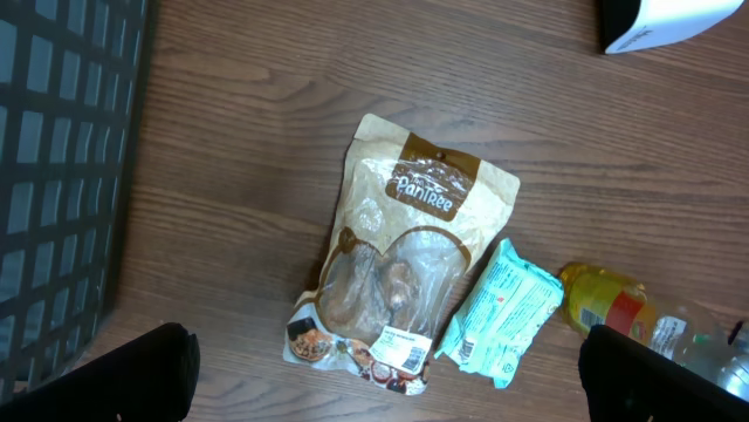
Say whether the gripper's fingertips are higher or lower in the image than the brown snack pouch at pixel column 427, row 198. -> lower
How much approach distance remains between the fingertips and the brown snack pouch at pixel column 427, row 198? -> 23.6 cm
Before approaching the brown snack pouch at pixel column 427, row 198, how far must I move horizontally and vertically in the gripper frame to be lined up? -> 4.6 cm to the right; 6.5 cm down
